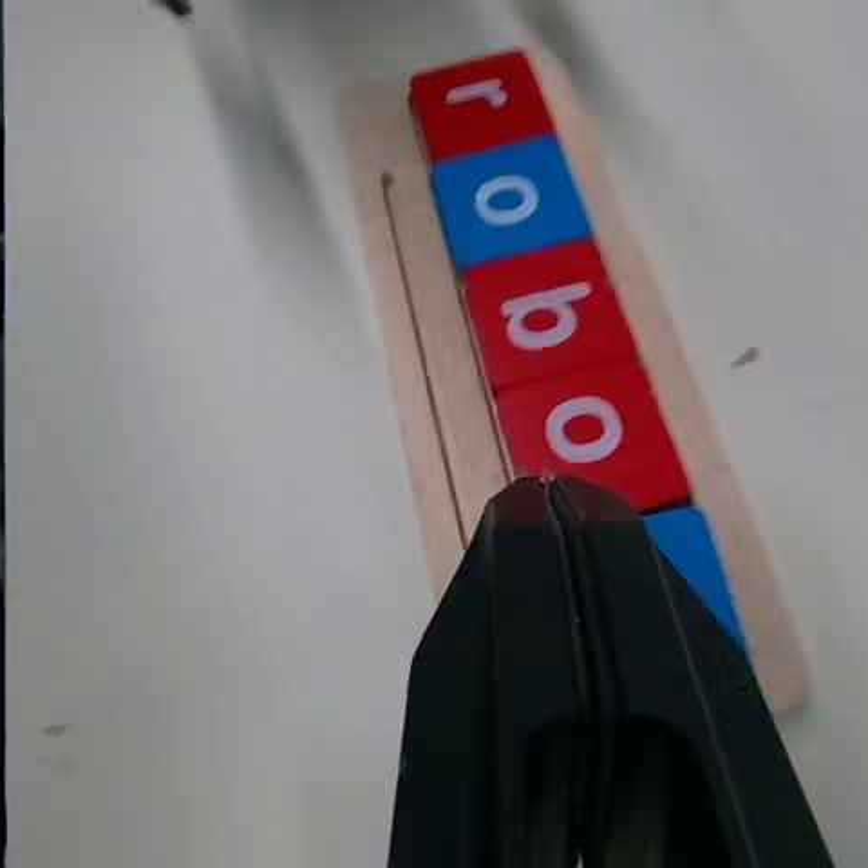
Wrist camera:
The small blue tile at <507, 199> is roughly 3 cm across.
